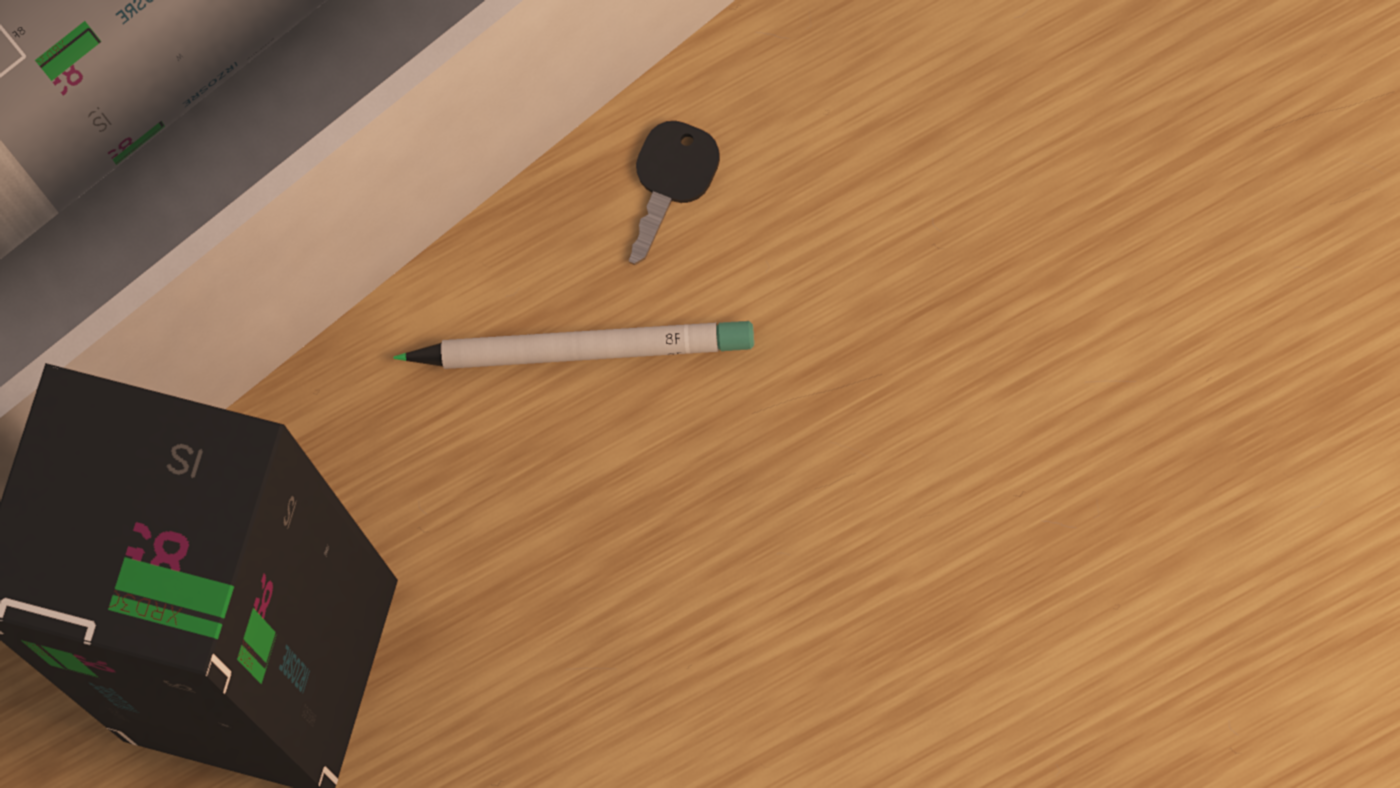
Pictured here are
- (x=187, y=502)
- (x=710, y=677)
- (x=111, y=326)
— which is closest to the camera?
(x=187, y=502)

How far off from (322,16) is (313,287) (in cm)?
10.4

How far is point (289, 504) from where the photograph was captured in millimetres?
1197

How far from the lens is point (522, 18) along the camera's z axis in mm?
1282

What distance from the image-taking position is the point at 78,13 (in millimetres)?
1328

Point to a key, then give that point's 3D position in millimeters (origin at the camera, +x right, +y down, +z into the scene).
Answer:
(672, 175), at (-8, -67, 1377)

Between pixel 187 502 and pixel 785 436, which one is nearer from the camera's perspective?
pixel 187 502

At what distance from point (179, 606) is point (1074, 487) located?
30.9 cm

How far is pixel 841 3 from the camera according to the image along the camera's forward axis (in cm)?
138.9

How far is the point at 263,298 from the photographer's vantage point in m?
1.320

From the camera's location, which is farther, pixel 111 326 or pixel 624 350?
pixel 624 350

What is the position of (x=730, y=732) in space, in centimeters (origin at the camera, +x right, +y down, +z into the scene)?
(0.9, 10.0, 133.5)

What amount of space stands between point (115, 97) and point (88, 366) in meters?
0.105

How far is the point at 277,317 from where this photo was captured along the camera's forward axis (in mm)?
1341

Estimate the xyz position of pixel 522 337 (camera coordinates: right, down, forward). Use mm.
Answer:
(-54, -17, 1363)

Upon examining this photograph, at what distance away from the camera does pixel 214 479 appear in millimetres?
1167

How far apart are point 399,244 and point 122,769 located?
17.8cm

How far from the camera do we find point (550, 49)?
1317 mm
